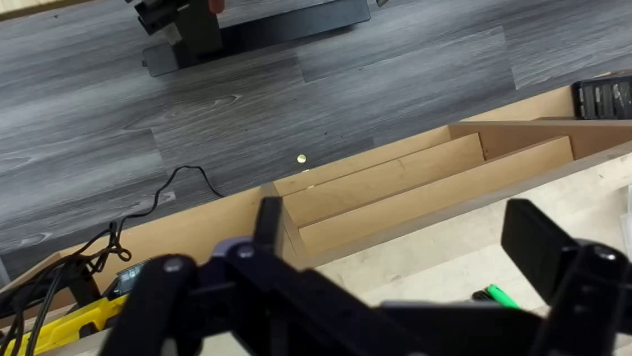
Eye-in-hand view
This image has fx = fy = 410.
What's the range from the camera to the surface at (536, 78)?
5 ft

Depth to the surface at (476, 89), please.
5 ft

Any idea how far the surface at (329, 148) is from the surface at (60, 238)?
3 ft

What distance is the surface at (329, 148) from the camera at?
4 ft

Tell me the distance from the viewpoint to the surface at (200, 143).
4 ft

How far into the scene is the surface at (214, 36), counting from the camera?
3 ft

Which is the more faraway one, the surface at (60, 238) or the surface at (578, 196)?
The surface at (60, 238)

